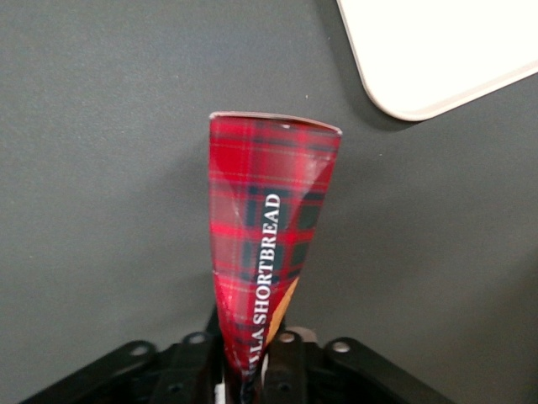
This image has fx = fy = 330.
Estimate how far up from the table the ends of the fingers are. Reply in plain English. The drop is 5.1 cm.
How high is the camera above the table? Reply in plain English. The camera is at 19.9 cm.
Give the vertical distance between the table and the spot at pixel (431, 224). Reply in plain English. Its height is 0.0 cm.
